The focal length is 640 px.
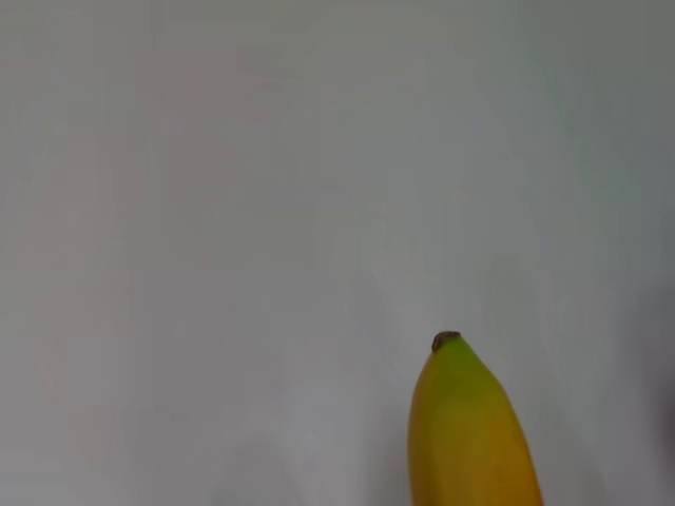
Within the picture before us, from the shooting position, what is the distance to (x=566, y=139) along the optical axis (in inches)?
14.01

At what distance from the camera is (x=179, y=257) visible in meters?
0.322

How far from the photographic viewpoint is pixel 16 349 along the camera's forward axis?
301 millimetres

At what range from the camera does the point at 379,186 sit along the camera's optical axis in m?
0.341

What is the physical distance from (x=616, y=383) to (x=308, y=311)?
14.5 cm

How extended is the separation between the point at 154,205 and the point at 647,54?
29.7 cm

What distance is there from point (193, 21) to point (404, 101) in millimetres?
139

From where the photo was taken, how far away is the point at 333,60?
0.381 m

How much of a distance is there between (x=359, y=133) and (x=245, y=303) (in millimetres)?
117

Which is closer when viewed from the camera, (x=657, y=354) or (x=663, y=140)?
(x=657, y=354)

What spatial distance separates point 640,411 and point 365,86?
0.221m

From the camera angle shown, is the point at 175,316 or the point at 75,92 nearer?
the point at 175,316

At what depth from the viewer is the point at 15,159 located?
1.145 feet

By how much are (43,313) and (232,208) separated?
10.3 cm

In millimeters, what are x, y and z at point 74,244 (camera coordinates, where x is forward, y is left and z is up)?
(324, 128, 6)

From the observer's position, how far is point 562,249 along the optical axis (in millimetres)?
326

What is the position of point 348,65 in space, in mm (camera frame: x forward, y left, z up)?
(379, -11, 112)

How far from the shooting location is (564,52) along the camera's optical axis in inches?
15.06

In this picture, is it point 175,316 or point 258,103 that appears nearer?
point 175,316

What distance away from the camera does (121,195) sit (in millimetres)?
338

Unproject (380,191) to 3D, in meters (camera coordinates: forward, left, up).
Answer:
(0.340, -0.026, 0.034)
